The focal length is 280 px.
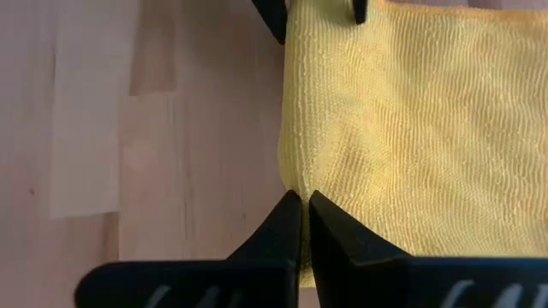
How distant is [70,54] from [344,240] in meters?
0.21

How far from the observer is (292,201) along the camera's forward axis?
3.64 inches

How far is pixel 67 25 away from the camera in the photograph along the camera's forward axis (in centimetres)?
18.7

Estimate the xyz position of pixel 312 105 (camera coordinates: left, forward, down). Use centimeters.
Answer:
(-1.7, 12.8, -2.3)

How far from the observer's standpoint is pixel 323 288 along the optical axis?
0.08 m

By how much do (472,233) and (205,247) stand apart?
136mm

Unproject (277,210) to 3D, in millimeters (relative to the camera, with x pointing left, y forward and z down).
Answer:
(-1, 84, 17)

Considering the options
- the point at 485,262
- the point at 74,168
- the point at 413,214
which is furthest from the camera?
the point at 74,168

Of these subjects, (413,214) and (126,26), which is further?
(126,26)

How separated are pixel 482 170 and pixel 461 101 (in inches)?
1.51

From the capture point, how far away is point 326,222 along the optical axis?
0.08 m

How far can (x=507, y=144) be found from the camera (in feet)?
0.47

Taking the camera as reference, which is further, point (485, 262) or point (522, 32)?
point (522, 32)

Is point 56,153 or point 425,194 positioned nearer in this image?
point 425,194

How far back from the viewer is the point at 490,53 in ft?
0.50

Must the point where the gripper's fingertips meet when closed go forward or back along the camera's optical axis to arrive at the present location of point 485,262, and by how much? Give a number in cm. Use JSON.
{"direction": "back", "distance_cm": 7.4}

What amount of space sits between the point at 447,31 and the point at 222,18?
0.13 m

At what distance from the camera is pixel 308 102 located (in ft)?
0.42

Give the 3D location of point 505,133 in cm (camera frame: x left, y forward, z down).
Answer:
(-12.1, 14.4, -1.2)

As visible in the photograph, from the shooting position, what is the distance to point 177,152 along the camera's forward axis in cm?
16.2

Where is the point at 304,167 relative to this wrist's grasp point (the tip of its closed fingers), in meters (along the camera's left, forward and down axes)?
(-0.001, 0.005, -0.014)

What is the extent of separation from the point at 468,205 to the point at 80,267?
0.693 feet

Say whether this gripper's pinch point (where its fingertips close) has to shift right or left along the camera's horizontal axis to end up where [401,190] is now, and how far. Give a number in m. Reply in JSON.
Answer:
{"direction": "right", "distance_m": 0.053}

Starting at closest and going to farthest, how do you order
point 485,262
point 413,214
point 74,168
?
point 485,262 → point 413,214 → point 74,168

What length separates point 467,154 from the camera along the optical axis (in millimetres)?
144

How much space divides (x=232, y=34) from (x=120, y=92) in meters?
0.08

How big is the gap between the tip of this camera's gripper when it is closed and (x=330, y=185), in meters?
0.03
